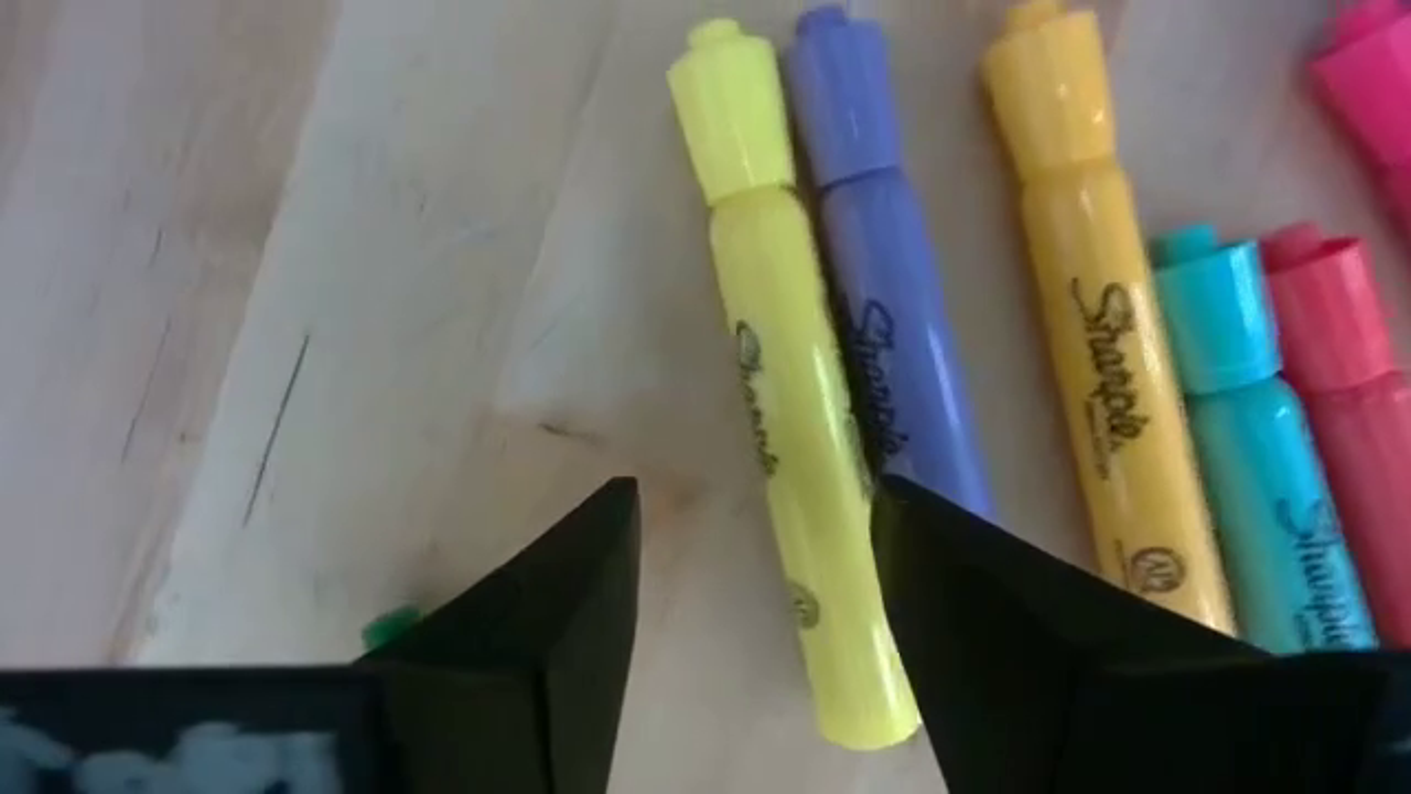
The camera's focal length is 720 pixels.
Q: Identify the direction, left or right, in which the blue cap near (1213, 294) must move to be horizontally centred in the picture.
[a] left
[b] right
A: [a]
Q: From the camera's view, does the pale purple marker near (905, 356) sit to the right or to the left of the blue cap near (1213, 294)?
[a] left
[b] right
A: [a]
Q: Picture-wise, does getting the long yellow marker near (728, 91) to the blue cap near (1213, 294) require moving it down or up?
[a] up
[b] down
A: [b]
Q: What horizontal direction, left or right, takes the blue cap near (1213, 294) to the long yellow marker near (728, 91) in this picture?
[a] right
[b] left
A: [b]
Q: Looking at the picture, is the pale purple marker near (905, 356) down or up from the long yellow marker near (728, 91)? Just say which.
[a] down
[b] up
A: [a]
